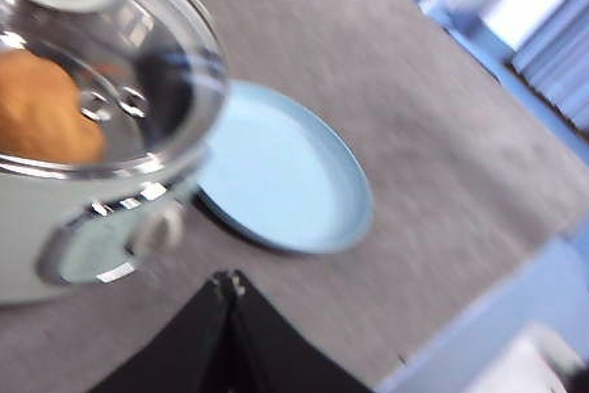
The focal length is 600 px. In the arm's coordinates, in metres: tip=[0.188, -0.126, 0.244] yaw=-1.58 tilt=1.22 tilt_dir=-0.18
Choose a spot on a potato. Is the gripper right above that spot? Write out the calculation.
Potato: pixel (32, 107)
Spot straight below the gripper: below the picture
Offset right in the picture ≈ -0.062 m
Offset up in the picture ≈ 0.188 m
Picture right, in the arm's axes = (cos(yaw), sin(yaw)) = (cos(-1.58), sin(-1.58)) = (-0.009, -1.000)
Picture up, in the arm's axes = (-sin(yaw), cos(yaw)) = (1.000, -0.009)
Move = offset right · picture right + offset up · picture up = -0.062 · (-0.009, -1.000) + 0.188 · (1.000, -0.009) = (0.189, 0.060) m
Target = tip + move = (0.188, -0.126) + (0.189, 0.060) = (0.377, -0.066) m
Distance to move = √(0.189² + 0.060²) = 0.198 m
Lined up (within 0.02 m)? 0.198 ≥ 0.02, so no
